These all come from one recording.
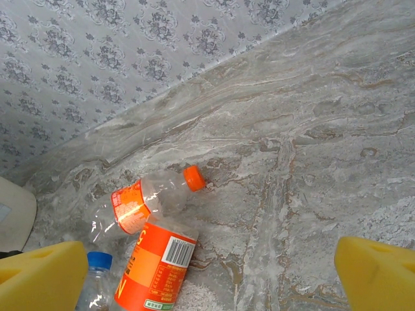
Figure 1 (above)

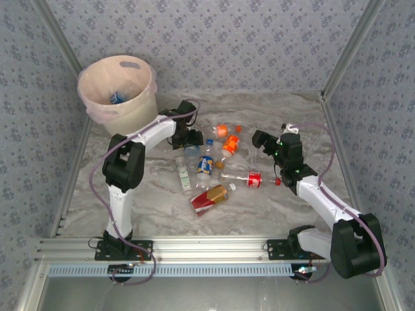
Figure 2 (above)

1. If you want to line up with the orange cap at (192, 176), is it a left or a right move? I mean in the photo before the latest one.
left
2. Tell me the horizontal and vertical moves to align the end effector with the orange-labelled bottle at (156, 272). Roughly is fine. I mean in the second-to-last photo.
49mm to the left and 123mm down
